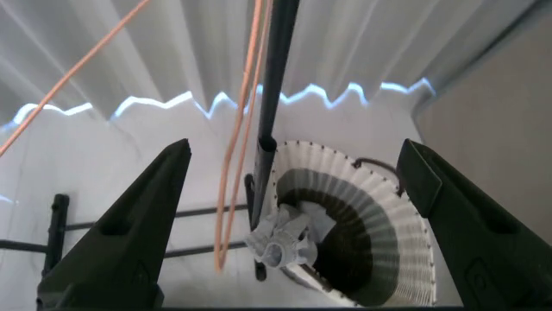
What distance separates the surface at (207, 90) from the camera?
1.16 metres
What distance separates the surface at (102, 36) from the camera?
0.90 metres
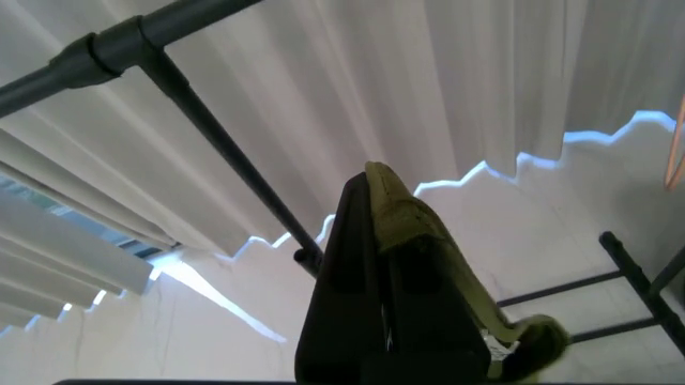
What distance separates the surface at (659, 234) from the camera?
1.06 metres
What distance separates the surface at (515, 277) from the camera?
1.13 metres
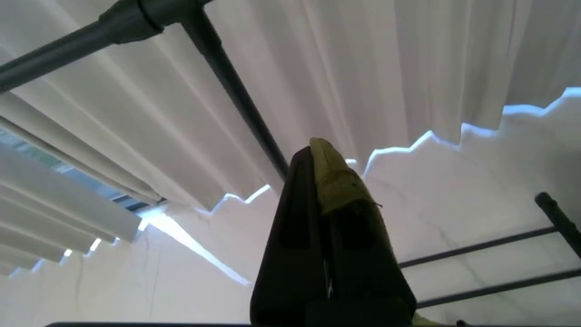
What distance separates the surface at (170, 63) from the camera?
0.92 metres
What distance separates the surface at (129, 106) from the camera?
1.05 metres
